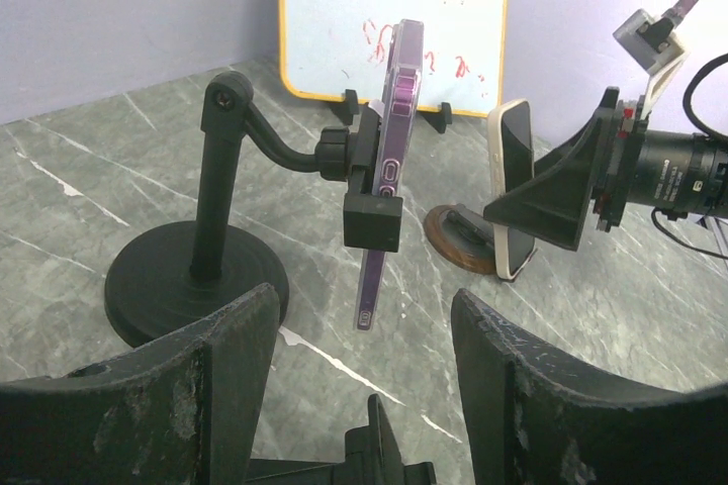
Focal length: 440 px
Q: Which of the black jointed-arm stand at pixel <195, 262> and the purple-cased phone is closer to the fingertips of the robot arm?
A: purple-cased phone
